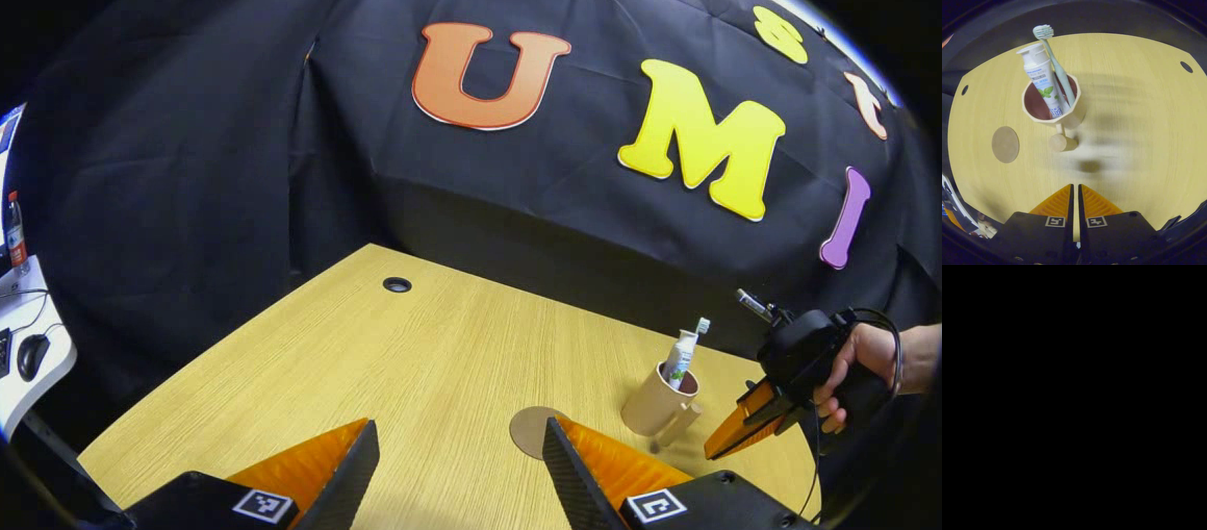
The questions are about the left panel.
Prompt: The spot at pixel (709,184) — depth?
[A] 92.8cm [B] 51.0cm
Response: B

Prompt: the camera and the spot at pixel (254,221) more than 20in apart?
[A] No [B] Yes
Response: B

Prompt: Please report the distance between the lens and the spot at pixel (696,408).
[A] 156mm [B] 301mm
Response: B

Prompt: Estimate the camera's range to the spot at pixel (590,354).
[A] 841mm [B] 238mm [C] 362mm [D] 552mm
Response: D

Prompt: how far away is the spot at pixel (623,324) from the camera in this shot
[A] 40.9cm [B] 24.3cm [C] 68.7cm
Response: C

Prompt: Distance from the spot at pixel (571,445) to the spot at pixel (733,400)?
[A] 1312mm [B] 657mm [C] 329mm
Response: B

